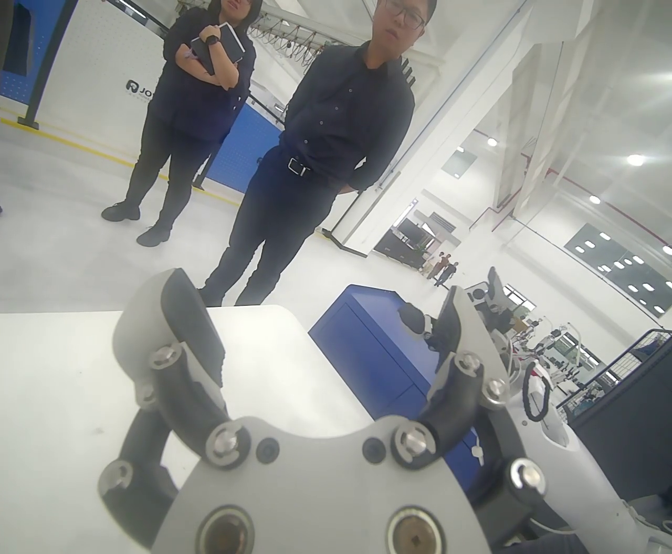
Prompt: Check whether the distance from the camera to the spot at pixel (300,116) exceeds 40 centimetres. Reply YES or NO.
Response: YES

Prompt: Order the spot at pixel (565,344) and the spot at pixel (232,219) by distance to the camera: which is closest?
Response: That would be the spot at pixel (232,219).

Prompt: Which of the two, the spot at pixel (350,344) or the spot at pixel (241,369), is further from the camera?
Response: The more distant is the spot at pixel (350,344).

